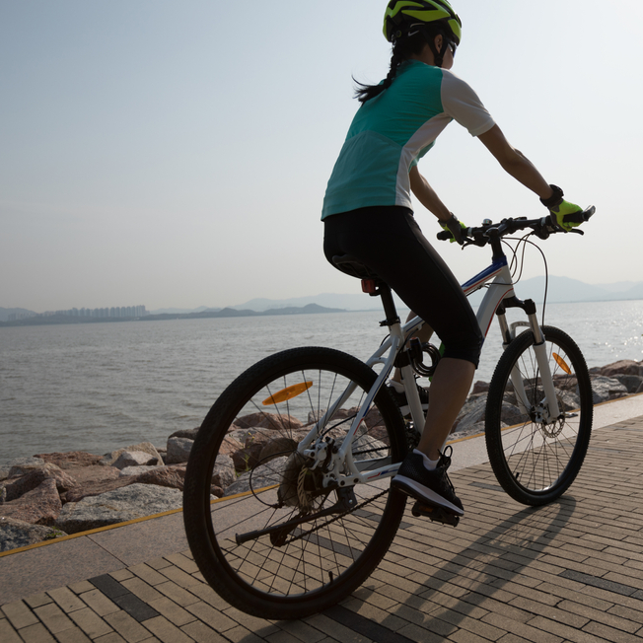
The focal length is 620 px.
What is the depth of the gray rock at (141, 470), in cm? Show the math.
Edges: (120, 469), (159, 467)
Real size ≈ 38.2 cm
Apparent size = √((159 - 120)² + (469 - 467)²) = 39 px
Distance = focal length · real size / apparent size = 620 · 38.2 / 39 = 607.3 cm
